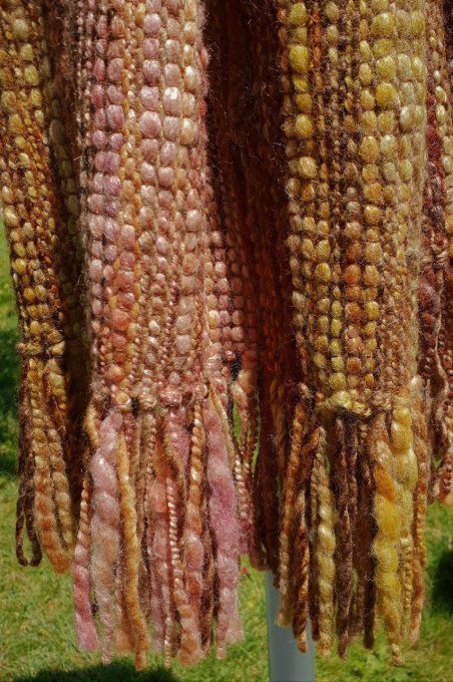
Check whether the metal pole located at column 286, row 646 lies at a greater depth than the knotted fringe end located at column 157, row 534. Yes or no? yes
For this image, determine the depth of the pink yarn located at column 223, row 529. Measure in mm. 592 millimeters
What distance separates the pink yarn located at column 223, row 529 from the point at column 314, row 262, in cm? 15.1 centimeters
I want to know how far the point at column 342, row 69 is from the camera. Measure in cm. 52.5 centimeters
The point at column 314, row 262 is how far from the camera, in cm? 55.1 centimeters
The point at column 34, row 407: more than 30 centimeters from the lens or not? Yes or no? yes
